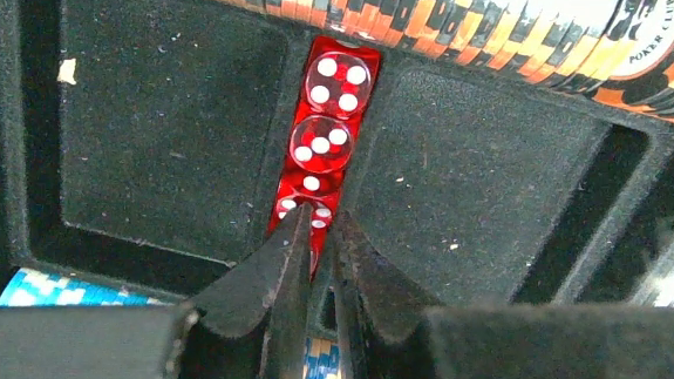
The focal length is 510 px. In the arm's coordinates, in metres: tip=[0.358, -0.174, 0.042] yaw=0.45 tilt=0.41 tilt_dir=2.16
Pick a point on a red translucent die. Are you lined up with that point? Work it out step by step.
Red translucent die: pixel (320, 146)
Spot straight below the gripper: (319, 216)
Offset right in the image: about 0.001 m
Offset up in the image: about 0.025 m
Image right, in the arm's axes = (cos(yaw), sin(yaw)) = (cos(0.45), sin(0.45)) = (0.900, 0.435)
Image up, in the arm's axes = (-sin(yaw), cos(yaw)) = (-0.435, 0.900)
Move = offset right * image right + offset up * image up = 0.001 * (0.900, 0.435) + 0.025 * (-0.435, 0.900) = (-0.010, 0.023) m
New position = tip + move = (0.358, -0.174) + (-0.010, 0.023) = (0.348, -0.151) m
Length of the move = sqrt((-0.010)^2 + 0.023^2) = 0.025 m
Lined up (within 0.02 m)? 0.025 >= 0.02, so no
